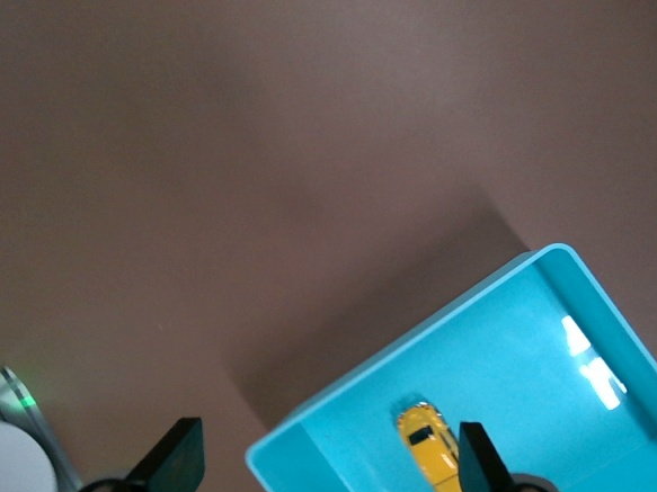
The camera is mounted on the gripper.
Looking at the gripper, is the car off to its left or its right?
Right.

Report the depth value at the car. A rough figure will do.
16 inches.

